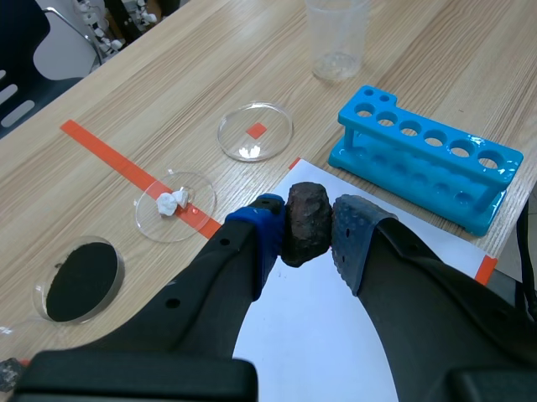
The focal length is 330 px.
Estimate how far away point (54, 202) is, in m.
0.389
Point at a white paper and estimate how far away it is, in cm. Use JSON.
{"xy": [308, 337], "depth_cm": 27.5}
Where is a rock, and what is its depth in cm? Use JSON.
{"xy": [308, 209], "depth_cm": 11.7}
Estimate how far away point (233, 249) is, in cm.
9.3
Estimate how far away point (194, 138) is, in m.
0.413
